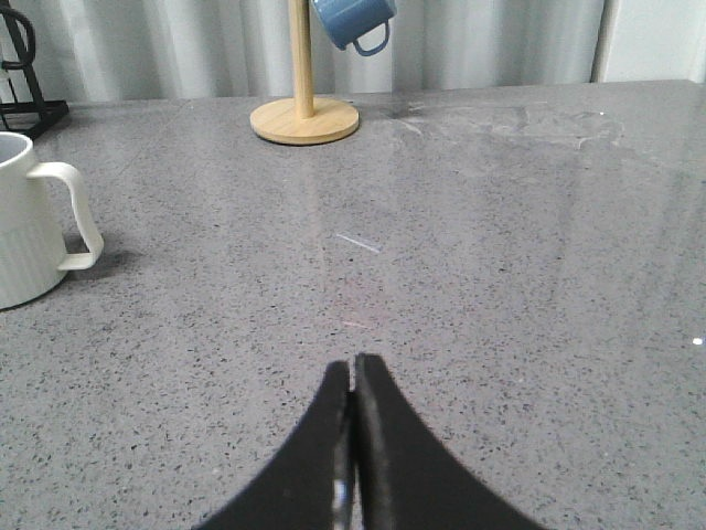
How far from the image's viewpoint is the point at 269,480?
7.1 cm

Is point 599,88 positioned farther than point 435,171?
Yes

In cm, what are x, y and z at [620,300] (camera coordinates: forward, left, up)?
(34.8, -17.2, -3.1)

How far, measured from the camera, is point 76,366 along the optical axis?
0.32 m

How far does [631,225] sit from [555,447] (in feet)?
0.78

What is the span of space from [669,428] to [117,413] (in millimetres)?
276

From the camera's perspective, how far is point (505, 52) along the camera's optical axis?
752mm

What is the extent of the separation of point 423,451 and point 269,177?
46.9 cm

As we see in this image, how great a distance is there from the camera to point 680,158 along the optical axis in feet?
1.74

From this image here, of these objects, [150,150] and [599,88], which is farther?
[599,88]

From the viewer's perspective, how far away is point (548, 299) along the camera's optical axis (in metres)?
0.35

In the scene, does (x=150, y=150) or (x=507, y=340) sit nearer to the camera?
(x=507, y=340)

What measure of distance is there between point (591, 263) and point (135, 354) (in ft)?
1.01

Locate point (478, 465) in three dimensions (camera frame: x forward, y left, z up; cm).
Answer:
(25.1, -5.9, -9.8)

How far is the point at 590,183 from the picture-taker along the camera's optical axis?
1.607 feet

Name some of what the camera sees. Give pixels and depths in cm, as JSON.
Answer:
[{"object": "blue mug", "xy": [353, 20], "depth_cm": 53.3}]

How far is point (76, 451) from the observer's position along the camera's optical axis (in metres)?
0.27

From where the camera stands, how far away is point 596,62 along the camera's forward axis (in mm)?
753
